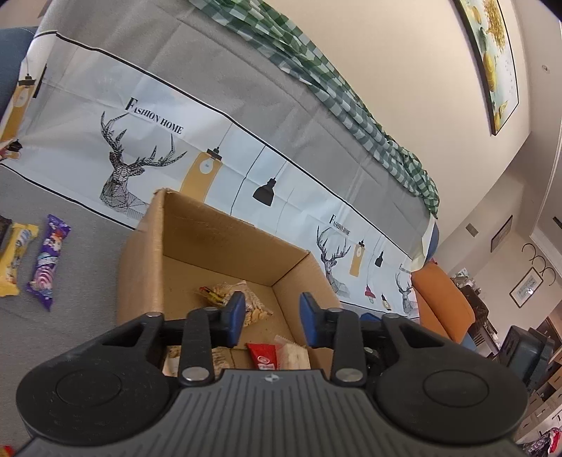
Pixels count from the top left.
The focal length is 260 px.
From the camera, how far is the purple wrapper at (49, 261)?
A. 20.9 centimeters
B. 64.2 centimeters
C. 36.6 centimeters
A
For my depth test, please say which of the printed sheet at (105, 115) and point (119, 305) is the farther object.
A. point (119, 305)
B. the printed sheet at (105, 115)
B
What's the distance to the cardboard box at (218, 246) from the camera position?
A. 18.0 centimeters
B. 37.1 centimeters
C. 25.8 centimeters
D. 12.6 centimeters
B
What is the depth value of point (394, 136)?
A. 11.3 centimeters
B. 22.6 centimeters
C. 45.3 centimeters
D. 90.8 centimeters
D
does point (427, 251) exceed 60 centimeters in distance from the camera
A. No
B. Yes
B
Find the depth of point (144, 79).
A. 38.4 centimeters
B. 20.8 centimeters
A
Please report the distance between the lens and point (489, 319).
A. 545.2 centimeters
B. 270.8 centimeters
B
